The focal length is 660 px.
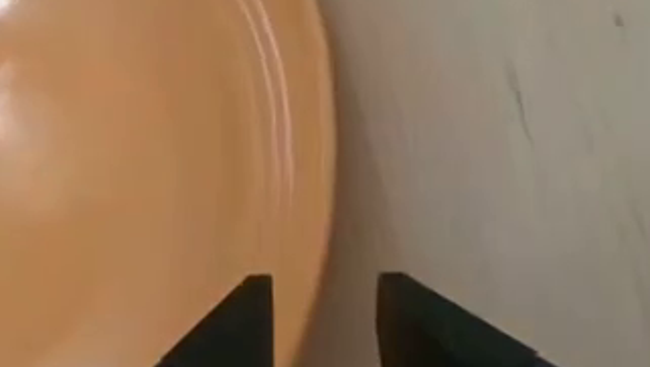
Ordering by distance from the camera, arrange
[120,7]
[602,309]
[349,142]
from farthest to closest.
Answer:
[120,7] > [349,142] > [602,309]

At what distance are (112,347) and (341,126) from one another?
0.087 meters

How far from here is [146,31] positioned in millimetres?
189

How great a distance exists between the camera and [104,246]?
7.19 inches

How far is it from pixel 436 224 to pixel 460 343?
0.246 feet

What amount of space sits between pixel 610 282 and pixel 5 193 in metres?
0.171

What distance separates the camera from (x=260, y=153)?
165 millimetres

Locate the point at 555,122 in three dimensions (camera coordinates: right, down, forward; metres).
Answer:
(0.050, -0.013, 0.148)

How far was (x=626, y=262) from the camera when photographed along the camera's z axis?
0.457 feet

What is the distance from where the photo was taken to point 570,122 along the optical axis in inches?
5.79

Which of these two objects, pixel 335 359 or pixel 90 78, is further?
pixel 90 78

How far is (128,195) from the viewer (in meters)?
0.182

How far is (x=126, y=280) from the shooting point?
0.178 meters

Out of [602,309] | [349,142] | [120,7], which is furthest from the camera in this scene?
[120,7]

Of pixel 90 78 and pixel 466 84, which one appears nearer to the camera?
pixel 466 84

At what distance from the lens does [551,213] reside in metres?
0.146

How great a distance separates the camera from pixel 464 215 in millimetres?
153

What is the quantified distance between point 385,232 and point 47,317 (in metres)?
0.103

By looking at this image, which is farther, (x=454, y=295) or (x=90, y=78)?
(x=90, y=78)

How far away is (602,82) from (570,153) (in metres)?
0.016

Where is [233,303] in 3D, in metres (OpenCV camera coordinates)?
(-0.013, 0.016, 0.088)

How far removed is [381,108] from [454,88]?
18mm

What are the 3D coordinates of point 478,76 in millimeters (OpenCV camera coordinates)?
(35, -25, 156)
